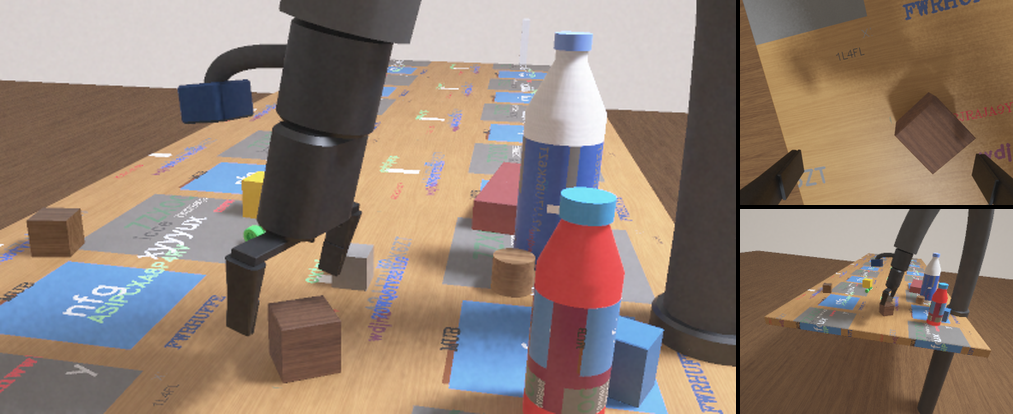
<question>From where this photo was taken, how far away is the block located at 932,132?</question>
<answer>about 5.1 inches</answer>
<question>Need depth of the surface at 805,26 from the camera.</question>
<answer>about 6.8 inches</answer>
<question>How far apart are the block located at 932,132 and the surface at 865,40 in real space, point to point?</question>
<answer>about 3.9 inches</answer>
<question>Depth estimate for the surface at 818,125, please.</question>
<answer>about 7.2 inches</answer>
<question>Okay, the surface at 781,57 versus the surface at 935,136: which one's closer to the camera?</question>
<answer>the surface at 935,136</answer>
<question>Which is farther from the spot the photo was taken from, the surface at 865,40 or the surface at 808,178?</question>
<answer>the surface at 808,178</answer>
